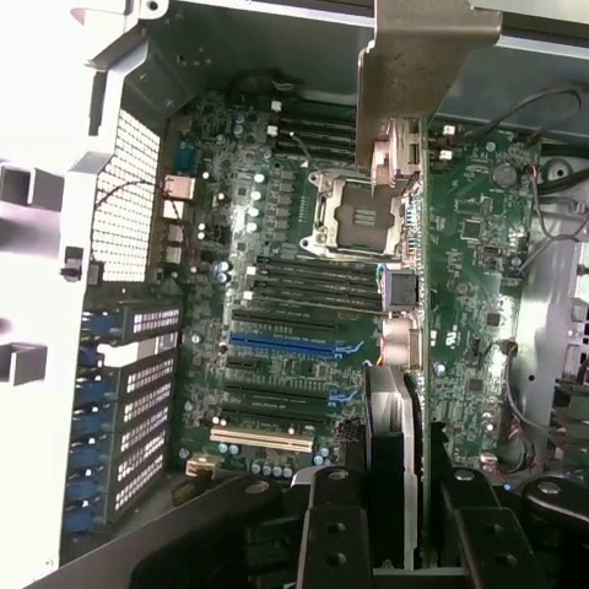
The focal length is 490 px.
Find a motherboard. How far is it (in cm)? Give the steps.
Pixel: (307, 275)
Edges: (177, 281), (517, 306)
Size in the image = √((517 − 177)² + (306 − 281)²) = 341 px
Physical size ≈ 29.2 cm
Distance from the camera = focal length × physical size / size in the image = 490 × 29.2 / 341 = 42.0 cm
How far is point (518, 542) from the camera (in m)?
0.082
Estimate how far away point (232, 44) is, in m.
0.320
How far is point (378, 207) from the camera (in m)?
0.409
